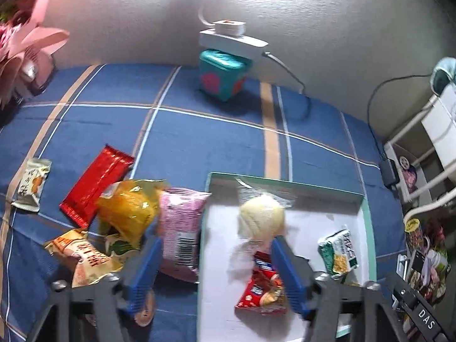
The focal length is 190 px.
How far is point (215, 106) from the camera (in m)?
0.329
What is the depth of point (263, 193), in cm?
21.8
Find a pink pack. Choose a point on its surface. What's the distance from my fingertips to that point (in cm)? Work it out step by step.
Where the fingertips would meet: pixel (214, 238), depth ≈ 13.1 cm
Pink pack: pixel (180, 227), depth ≈ 19.2 cm
Forward = object depth - fingertip depth = 19.2 - 13.1 = 6.1 cm
Right of the fingertips ≈ -3.5 cm
Down from the fingertips ≈ 0.6 cm
Total distance = √(forward² + right² + down²) = √(6.1² + (-3.5)² + 0.6²) = 7.1 cm
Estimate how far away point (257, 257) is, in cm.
19.2
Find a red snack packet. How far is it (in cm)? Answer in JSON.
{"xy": [262, 290], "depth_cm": 19.1}
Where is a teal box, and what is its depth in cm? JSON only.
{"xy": [222, 75], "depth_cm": 28.5}
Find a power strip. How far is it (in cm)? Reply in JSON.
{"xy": [232, 40], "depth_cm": 25.0}
